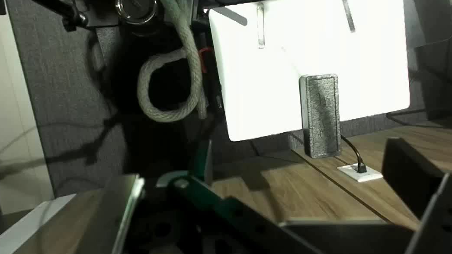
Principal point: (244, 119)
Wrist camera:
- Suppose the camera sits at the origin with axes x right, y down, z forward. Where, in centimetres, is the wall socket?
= (37.1, 17.1, 99.5)
